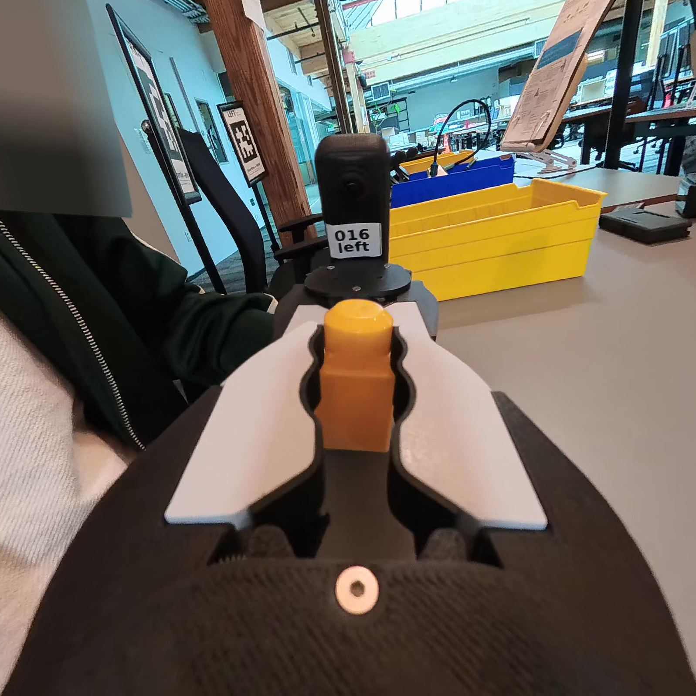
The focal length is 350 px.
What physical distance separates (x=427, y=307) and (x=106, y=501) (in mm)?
178

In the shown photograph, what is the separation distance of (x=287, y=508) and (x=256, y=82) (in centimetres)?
197.6

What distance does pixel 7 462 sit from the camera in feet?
0.74

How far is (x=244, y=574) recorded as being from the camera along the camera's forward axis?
5.3cm

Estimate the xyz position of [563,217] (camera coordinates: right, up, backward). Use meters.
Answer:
(0.259, 0.156, -0.408)

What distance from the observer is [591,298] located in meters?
0.40

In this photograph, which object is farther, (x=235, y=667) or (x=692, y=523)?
(x=692, y=523)

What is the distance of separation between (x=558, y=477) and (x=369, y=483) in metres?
0.20

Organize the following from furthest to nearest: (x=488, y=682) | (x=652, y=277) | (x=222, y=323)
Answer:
(x=652, y=277), (x=222, y=323), (x=488, y=682)

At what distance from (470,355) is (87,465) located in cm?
33.8

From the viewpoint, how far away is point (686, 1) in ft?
14.47

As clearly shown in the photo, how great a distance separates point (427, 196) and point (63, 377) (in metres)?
0.80

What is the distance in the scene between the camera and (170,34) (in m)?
4.30

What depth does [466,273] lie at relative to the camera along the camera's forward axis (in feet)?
1.50

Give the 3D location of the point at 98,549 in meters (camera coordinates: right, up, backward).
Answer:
(-0.041, -0.033, -0.060)

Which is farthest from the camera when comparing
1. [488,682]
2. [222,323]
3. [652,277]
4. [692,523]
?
[652,277]

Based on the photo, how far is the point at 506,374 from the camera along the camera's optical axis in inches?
12.63

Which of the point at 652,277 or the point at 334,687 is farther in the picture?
the point at 652,277

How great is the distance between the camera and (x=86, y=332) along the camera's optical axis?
0.950ft

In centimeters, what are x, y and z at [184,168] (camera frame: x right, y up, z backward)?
(-36.8, 41.0, -81.2)

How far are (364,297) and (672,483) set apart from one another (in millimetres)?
214

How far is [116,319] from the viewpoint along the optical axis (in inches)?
12.69
